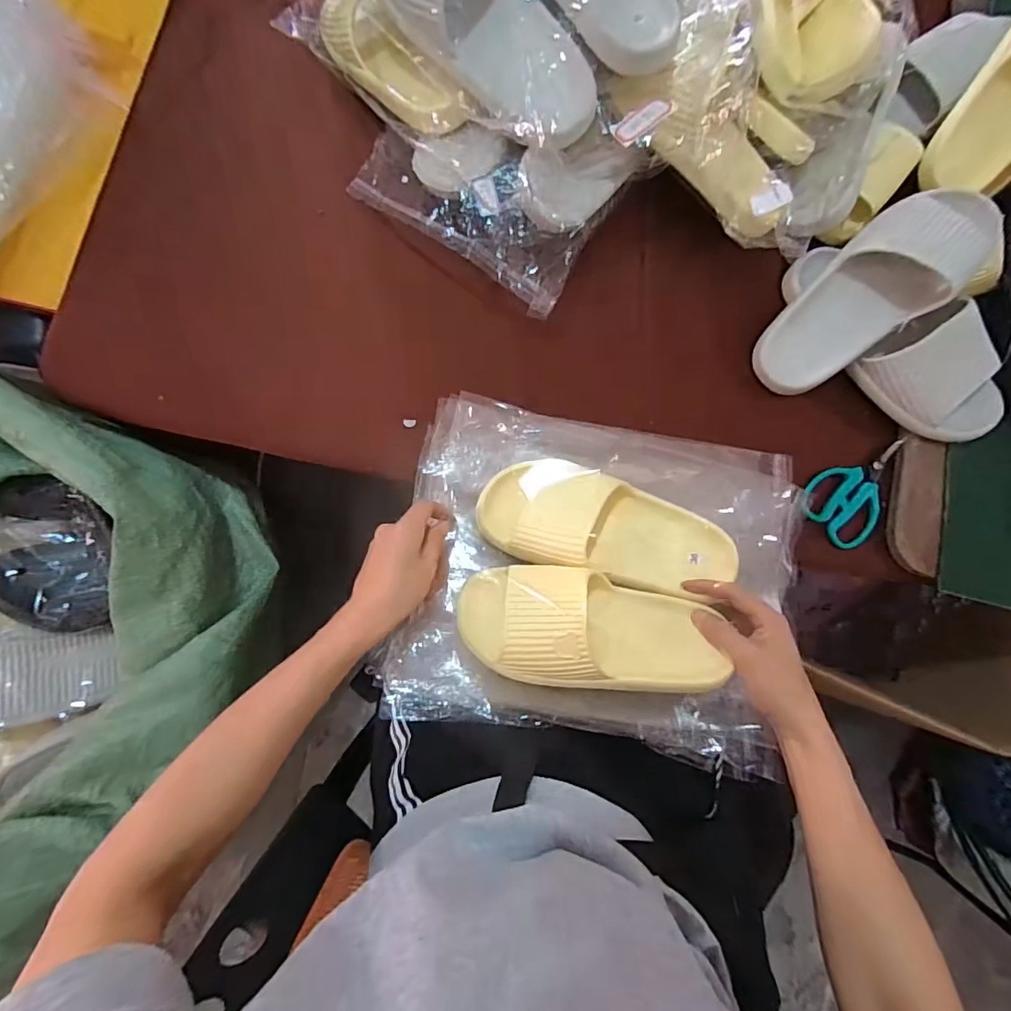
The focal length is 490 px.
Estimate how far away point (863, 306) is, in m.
0.493
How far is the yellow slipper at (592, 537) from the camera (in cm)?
47.4
